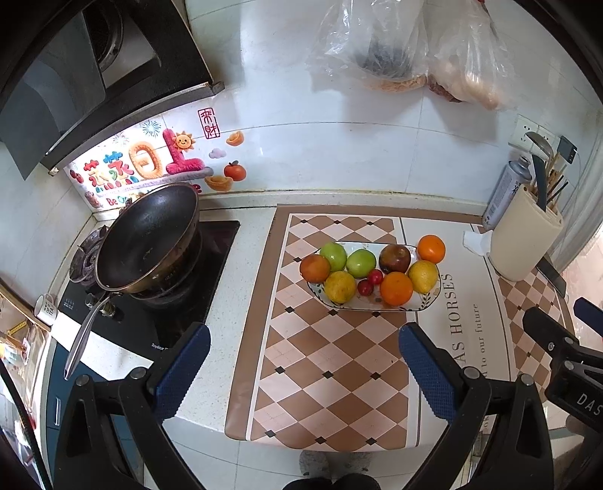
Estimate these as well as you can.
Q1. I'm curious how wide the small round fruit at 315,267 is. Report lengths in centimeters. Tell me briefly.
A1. 5.5 cm

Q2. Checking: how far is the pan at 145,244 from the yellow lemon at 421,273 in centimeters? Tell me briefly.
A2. About 64.5 cm.

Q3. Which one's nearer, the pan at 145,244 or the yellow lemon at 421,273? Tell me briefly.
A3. The yellow lemon, by the look of it.

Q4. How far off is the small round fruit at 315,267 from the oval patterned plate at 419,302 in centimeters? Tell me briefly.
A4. About 21.7 cm.

